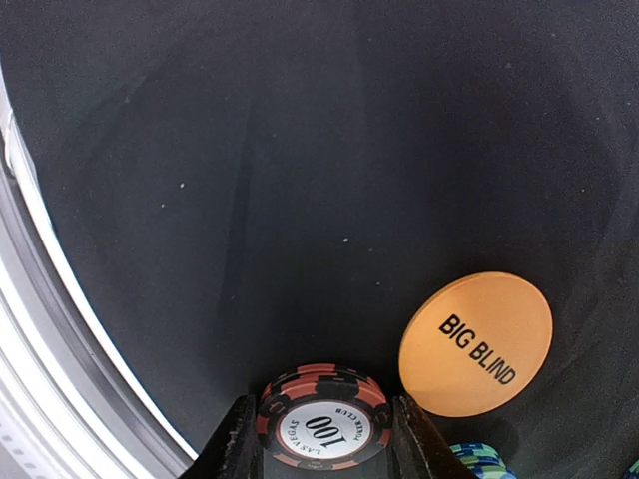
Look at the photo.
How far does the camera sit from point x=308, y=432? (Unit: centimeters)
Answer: Point x=308, y=432 is at a depth of 8.3 cm.
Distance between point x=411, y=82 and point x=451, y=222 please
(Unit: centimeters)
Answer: The actual distance between point x=411, y=82 and point x=451, y=222 is close to 3.6 cm.
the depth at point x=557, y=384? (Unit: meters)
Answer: Point x=557, y=384 is at a depth of 0.092 m.
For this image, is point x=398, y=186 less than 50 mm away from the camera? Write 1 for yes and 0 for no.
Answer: 0
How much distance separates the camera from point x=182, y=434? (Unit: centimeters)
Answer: Along the camera's viewing axis, point x=182, y=434 is 10.1 cm out.
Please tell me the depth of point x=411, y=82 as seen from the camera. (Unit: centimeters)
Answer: The z-distance from the camera to point x=411, y=82 is 7.4 cm.
